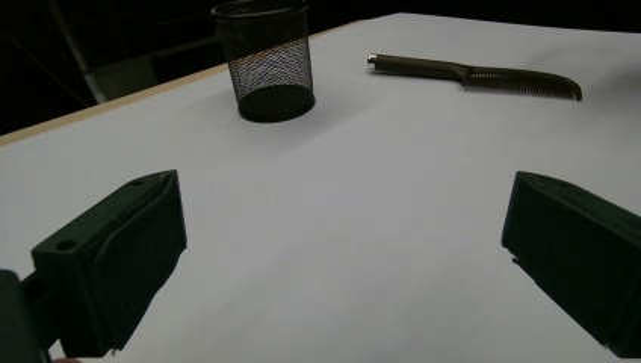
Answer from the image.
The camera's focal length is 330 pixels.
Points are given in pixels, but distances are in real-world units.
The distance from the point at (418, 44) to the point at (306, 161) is 350 millimetres.
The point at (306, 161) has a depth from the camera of 266 millimetres.
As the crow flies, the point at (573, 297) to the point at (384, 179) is 170 millimetres.
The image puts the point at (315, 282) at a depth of 173 millimetres.
